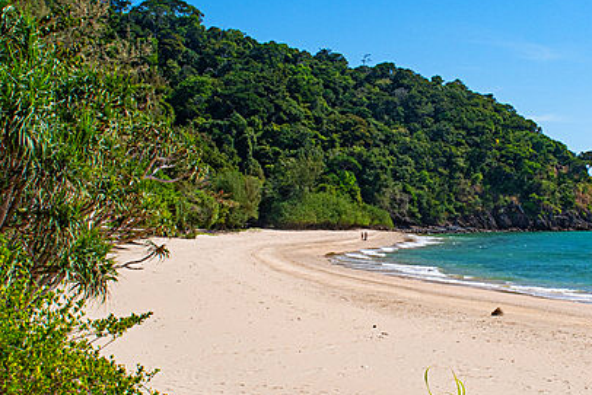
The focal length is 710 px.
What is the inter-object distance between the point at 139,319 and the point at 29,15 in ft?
17.4

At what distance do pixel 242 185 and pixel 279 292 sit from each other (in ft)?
145

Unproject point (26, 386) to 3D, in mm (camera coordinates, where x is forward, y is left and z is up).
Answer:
(3475, 1223, -892)

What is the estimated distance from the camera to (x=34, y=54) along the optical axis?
29.6ft

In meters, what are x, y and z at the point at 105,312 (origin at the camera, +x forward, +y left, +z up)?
(16.06, 4.02, -2.55)

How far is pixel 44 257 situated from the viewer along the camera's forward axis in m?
8.54

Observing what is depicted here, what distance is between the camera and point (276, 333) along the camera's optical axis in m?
13.5

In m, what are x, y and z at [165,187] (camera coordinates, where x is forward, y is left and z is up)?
(14.09, 2.40, 0.16)

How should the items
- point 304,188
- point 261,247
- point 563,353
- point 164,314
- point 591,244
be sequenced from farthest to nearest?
point 304,188
point 591,244
point 261,247
point 164,314
point 563,353

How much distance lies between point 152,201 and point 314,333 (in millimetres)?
5155

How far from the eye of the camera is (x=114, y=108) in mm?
9783

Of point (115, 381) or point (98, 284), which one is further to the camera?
point (98, 284)

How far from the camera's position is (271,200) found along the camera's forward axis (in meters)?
75.3

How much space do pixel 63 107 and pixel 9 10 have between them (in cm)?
134

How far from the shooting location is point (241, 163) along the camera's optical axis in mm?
75707

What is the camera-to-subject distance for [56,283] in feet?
28.0

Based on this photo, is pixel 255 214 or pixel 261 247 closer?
pixel 261 247

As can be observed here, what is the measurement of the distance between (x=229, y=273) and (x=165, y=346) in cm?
1481

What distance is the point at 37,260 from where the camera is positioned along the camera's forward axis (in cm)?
850

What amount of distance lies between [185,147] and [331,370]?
3.88 meters

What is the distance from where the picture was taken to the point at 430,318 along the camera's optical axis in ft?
53.8

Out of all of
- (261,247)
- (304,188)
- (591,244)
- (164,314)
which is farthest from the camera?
(304,188)

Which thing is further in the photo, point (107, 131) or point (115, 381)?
point (107, 131)
